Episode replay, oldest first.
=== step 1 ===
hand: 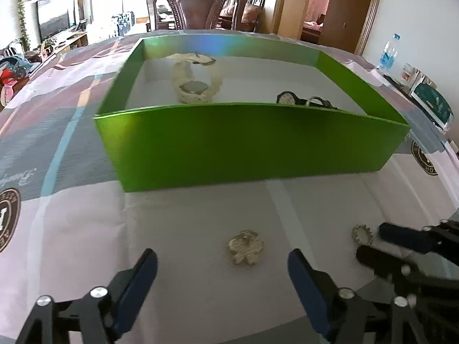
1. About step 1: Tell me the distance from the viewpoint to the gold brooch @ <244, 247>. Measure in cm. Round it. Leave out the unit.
13
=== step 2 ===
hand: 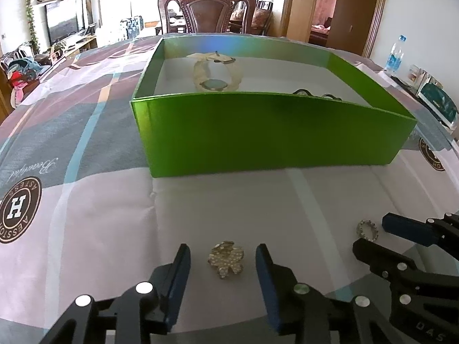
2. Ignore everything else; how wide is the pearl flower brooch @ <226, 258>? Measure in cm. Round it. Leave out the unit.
2
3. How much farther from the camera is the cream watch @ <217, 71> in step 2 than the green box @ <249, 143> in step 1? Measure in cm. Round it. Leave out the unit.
8
